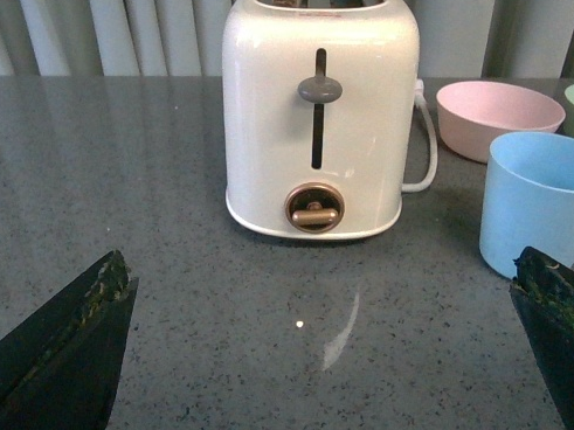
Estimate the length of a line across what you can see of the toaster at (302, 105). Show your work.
Real size ≈ 12.0 cm
Opposite edges: (223, 105), (413, 105)
Size in pixels = 413 − 223 = 190 px
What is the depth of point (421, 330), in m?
0.276
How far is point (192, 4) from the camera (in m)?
0.610
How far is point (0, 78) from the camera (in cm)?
64.0
